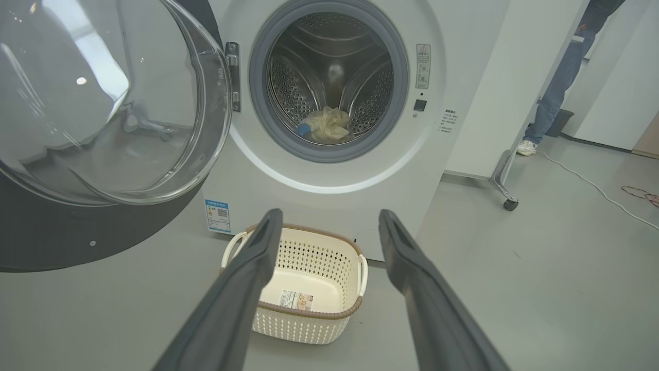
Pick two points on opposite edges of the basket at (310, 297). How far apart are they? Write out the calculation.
Actual span: about 24.4 cm
Endpoints: (298, 341), (329, 233)
Span in the image = sqrt((329 - 298)^2 + (341 - 233)^2) = 112 px
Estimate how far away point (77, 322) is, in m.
0.497
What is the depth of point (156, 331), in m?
0.510
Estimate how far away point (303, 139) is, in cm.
65.8
